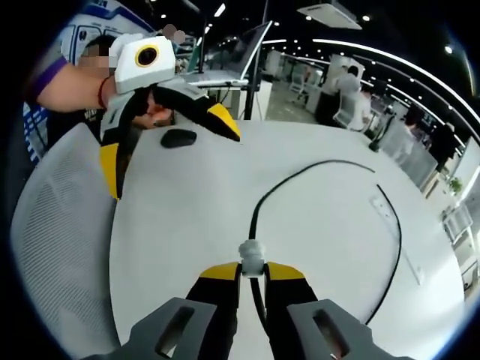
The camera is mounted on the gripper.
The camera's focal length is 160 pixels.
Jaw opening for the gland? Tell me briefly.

The true width of the gland is 1.7 centimeters.

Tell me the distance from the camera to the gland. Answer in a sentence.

The range from the camera to the gland is 10.9 centimeters.

